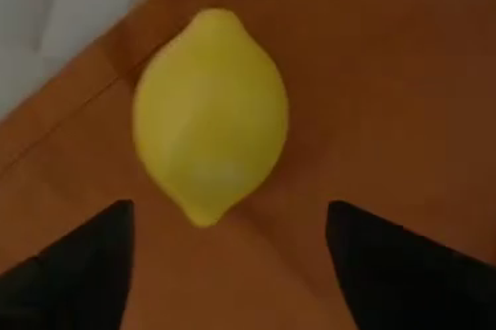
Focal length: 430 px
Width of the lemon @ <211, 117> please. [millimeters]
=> 46
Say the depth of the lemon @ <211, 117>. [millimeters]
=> 106
